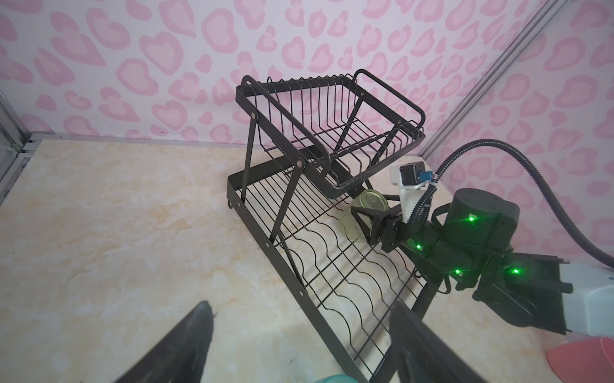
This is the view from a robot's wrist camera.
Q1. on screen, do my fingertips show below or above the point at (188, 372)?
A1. Above.

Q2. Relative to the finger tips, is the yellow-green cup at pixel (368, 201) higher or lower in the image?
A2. Higher.

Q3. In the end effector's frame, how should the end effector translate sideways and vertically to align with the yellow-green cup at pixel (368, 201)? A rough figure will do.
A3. 143 millimeters to the right, 132 millimeters down.

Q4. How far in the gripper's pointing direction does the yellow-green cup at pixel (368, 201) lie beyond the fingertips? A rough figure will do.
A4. Roughly 328 millimeters.

